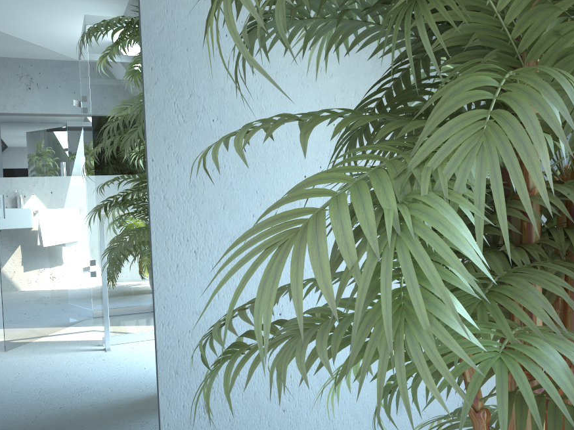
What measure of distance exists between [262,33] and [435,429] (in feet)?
5.32

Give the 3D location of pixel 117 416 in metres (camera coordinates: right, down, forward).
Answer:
(-0.48, 0.57, 1.66)

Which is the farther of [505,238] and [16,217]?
[16,217]

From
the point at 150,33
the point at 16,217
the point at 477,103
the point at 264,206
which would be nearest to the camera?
the point at 477,103

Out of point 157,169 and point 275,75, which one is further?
point 275,75

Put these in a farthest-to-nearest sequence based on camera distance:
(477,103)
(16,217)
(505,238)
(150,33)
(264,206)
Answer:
(264,206) > (150,33) > (16,217) > (477,103) > (505,238)

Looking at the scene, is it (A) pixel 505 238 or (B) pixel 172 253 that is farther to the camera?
(B) pixel 172 253

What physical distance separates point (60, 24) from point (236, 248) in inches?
30.8

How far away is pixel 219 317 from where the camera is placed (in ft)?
5.73

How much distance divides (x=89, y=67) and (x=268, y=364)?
101cm

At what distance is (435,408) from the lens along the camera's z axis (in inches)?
80.4

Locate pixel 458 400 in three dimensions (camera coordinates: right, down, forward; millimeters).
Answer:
(619, 670, 2080)

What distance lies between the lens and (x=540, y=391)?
78cm

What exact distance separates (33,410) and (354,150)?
4.41 feet

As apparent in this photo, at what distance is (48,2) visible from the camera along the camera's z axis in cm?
157

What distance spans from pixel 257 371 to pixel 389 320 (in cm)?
139

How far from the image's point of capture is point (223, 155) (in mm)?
1741

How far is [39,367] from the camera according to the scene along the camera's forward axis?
5.19 ft

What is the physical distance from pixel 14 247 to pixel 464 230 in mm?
1362

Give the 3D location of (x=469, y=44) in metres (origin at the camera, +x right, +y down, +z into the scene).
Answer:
(0.23, -0.21, 0.73)

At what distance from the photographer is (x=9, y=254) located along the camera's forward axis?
1.55 metres

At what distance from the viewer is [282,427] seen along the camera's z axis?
1828 millimetres

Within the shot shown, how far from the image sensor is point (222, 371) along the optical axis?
5.75 feet
